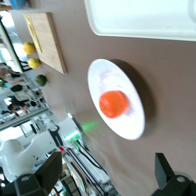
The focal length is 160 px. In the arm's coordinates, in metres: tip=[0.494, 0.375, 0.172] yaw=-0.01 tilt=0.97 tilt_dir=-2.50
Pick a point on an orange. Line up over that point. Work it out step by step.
Orange: pixel (113, 104)
Spot straight below the gripper: (194, 92)
Offset right in the picture ≈ -0.157 m
Offset up in the picture ≈ -0.095 m
Picture right, in the arm's axes = (cos(yaw), sin(yaw)) = (cos(-0.01), sin(-0.01)) = (1.000, -0.010)
Picture up, in the arm's axes = (-sin(yaw), cos(yaw)) = (0.010, 1.000)
Move = offset right × picture right + offset up × picture up = -0.157 × (1.000, -0.010) + (-0.095) × (0.010, 1.000) = (-0.158, -0.093) m
Target = tip + move = (0.494, 0.375) + (-0.158, -0.093) = (0.336, 0.282) m
Length of the move = √((-0.158)² + (-0.093)²) = 0.183 m
Lined up before moving (within 0.02 m)? 0.183 ≥ 0.02, so no
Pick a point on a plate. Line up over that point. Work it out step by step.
Plate: pixel (125, 127)
Spot straight below the gripper: (194, 92)
Offset right in the picture ≈ -0.139 m
Offset up in the picture ≈ -0.179 m
Picture right, in the arm's axes = (cos(yaw), sin(yaw)) = (cos(-0.01), sin(-0.01)) = (1.000, -0.010)
Picture up, in the arm's axes = (-sin(yaw), cos(yaw)) = (0.010, 1.000)
Move = offset right × picture right + offset up × picture up = -0.139 × (1.000, -0.010) + (-0.179) × (0.010, 1.000) = (-0.141, -0.178) m
Target = tip + move = (0.494, 0.375) + (-0.141, -0.178) = (0.353, 0.197) m
Length of the move = √((-0.141)² + (-0.178)²) = 0.227 m
Lined up before moving (within 0.02 m)? 0.227 ≥ 0.02, so no
